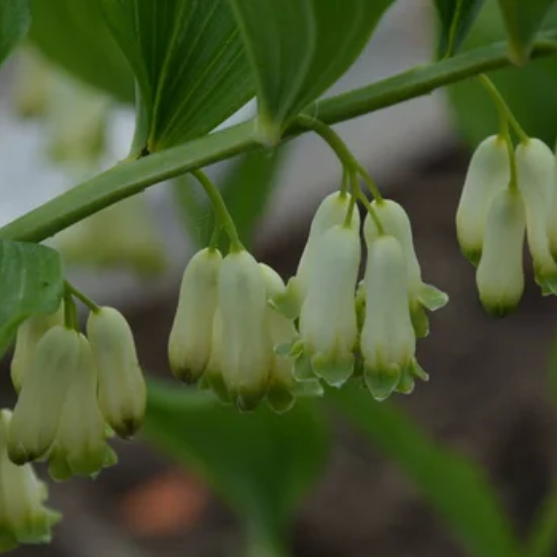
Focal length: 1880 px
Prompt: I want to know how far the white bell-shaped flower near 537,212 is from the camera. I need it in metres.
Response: 0.233 m

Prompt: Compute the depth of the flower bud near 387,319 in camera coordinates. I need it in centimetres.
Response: 22.7 cm

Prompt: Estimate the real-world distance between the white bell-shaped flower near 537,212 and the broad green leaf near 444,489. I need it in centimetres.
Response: 18.4 cm

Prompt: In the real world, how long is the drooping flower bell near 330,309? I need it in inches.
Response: 0.8 in

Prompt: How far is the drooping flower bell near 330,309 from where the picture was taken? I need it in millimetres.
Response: 227 mm

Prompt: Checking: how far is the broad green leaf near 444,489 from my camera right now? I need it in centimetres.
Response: 41.0 cm

